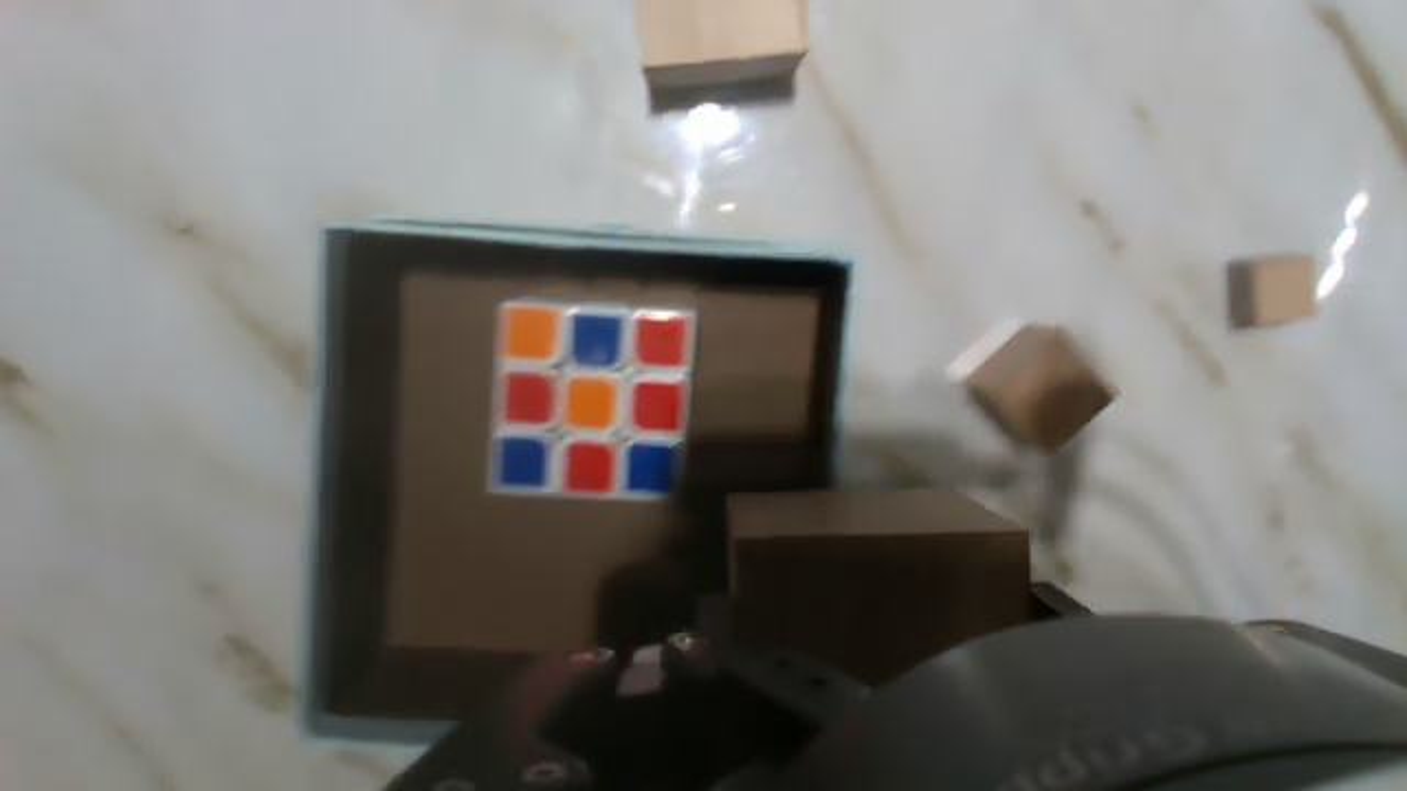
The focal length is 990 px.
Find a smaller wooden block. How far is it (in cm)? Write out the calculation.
Position in the image: (1271, 284)
Edges: (1272, 258), (1272, 324)
Span in the image = 324 - 258 = 66 px
Physical span ~ 2.1 cm
Distance from the camera = focal length * physical span / span in the image = 990 * 2.1 / 66 = 31.5 cm
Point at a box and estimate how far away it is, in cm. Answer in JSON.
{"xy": [471, 578], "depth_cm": 35.2}
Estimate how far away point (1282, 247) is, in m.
0.343
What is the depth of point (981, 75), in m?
0.332
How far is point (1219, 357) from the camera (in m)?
0.348
